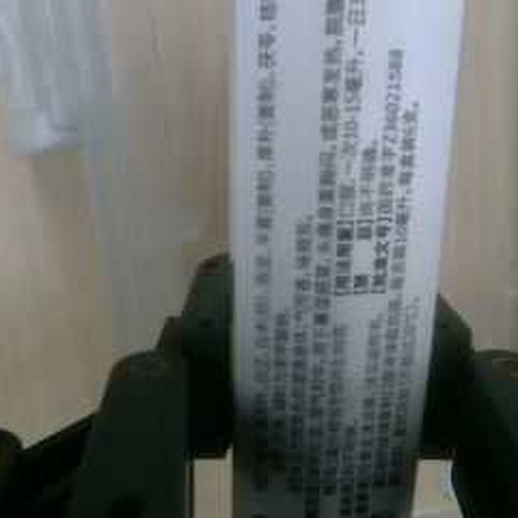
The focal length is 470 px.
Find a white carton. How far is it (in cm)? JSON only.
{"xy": [346, 216], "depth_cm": 6.4}
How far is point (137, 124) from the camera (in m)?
0.209
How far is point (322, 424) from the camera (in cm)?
7.3
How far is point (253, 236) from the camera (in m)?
0.065
